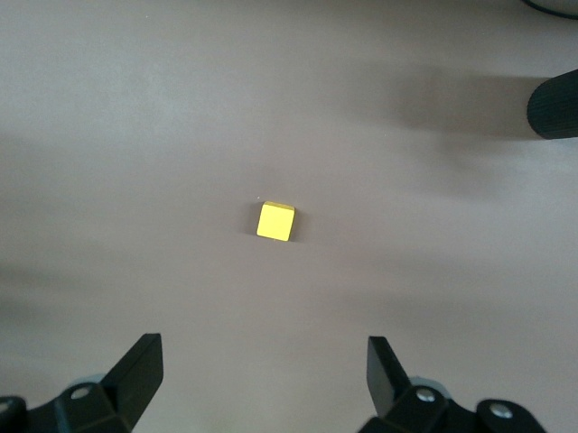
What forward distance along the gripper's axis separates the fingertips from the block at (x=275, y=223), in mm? 376
